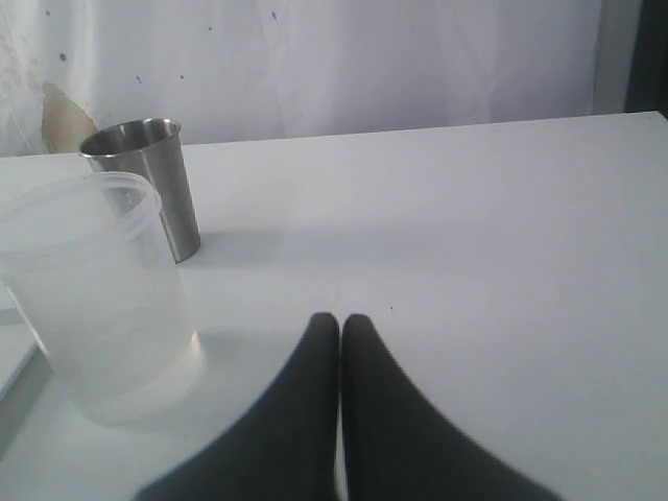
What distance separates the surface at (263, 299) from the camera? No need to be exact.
16 inches
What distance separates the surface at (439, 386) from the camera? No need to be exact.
12 inches
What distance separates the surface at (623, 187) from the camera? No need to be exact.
20 inches
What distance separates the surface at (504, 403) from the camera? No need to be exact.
12 inches
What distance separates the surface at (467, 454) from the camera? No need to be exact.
3 inches
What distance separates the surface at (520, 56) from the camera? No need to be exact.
27 inches
